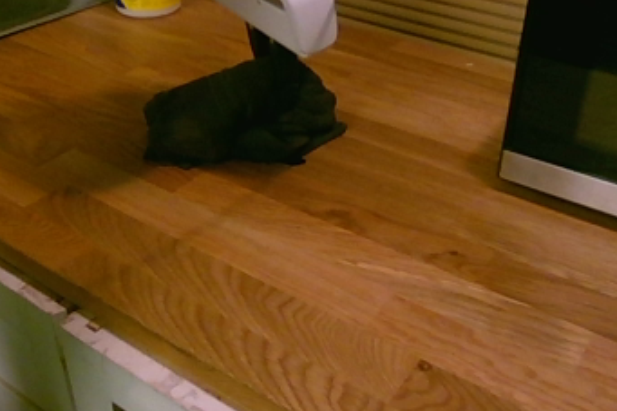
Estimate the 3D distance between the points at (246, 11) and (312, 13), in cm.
11.3
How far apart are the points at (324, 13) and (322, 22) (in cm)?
0.8
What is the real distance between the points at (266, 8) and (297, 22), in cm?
6.2
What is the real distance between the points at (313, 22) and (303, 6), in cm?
1.8
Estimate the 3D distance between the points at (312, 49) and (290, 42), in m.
0.029
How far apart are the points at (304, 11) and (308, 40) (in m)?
0.026
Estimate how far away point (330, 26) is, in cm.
62.8
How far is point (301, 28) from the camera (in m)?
0.614
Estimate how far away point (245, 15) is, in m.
0.715
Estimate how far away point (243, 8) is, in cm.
71.1
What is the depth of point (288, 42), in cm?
65.2
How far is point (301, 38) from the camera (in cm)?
62.1
